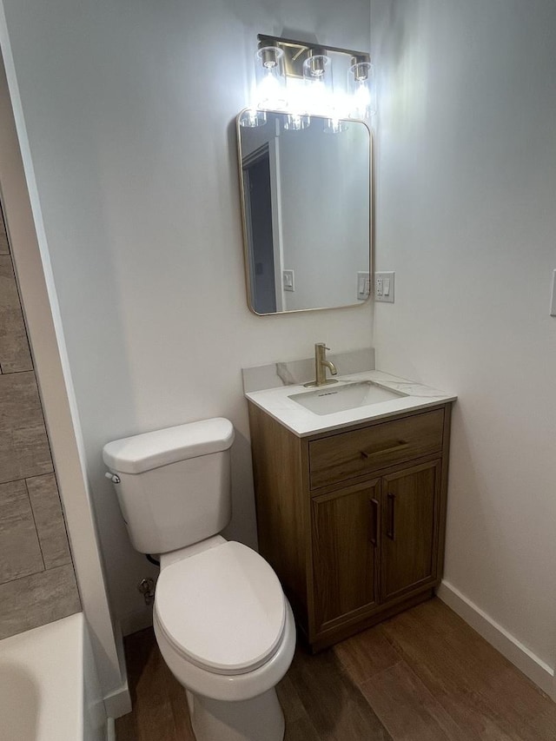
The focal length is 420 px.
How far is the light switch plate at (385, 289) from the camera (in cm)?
181.2
